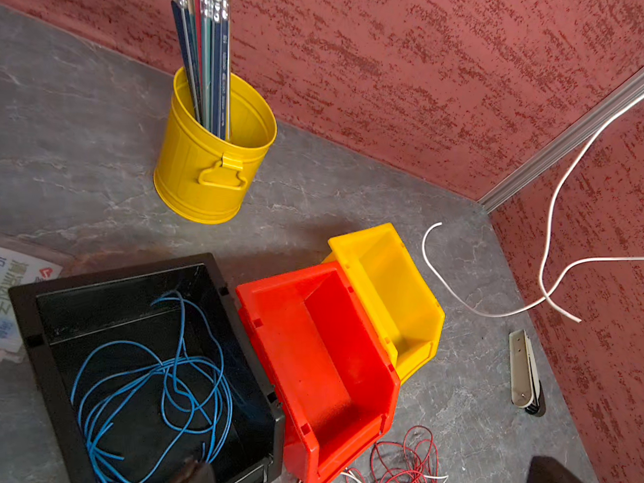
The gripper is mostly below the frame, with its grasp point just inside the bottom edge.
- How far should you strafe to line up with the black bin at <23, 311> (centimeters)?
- 19.9 cm left
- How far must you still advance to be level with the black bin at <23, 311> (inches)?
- around 4.0 in
